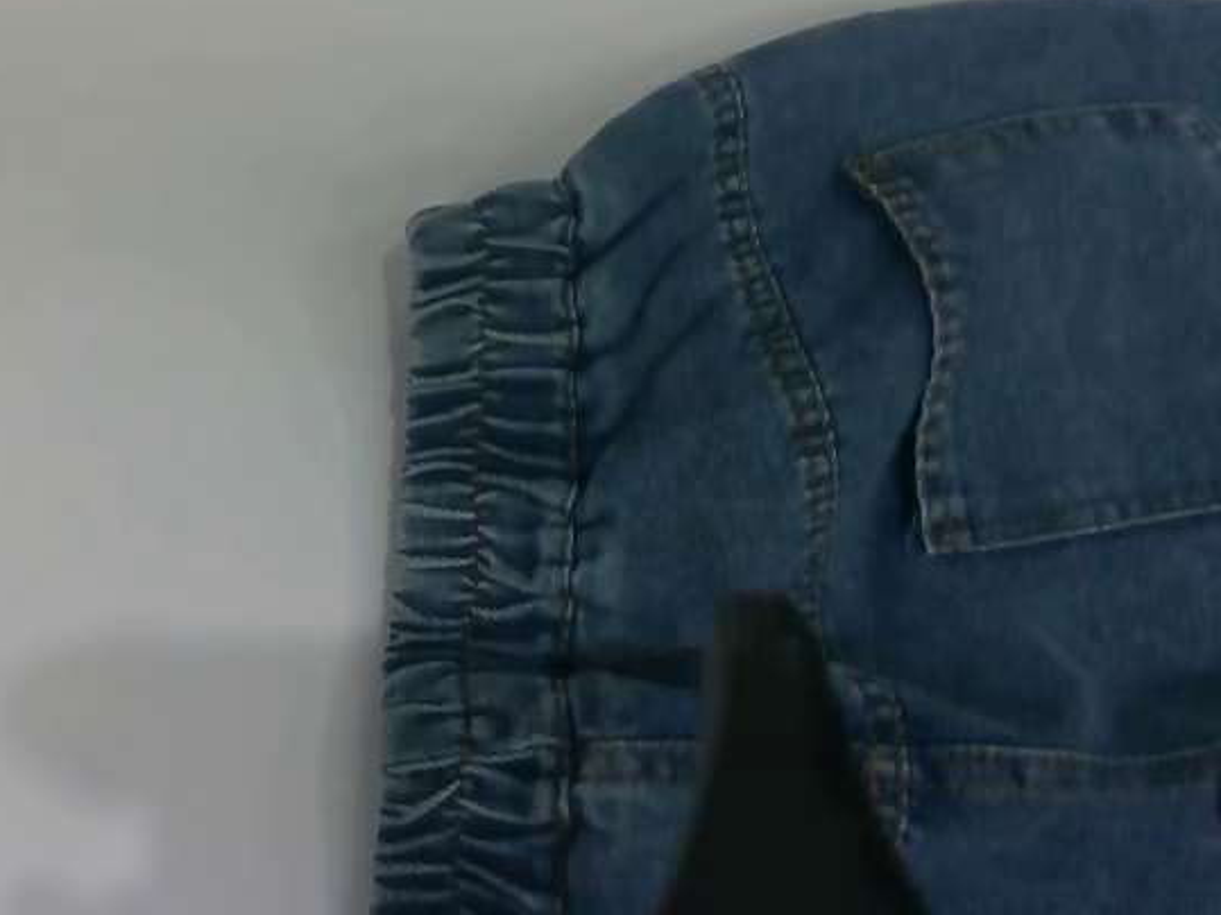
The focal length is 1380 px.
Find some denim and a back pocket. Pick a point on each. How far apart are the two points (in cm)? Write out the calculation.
Denim: pixel (850, 336), depth ≈ 35.2 cm
Back pocket: pixel (1063, 229), depth ≈ 38.0 cm
Difference across the image ≈ 7.1 cm
Depth difference = 38.0 - 35.2 = 2.8 cm
Distance = sqrt(difference across the image^2 + depth difference^2) = sqrt(7.1^2 + 2.8^2) = 7.6 cm
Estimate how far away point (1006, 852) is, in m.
0.31
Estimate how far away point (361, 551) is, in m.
0.33
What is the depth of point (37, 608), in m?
0.32
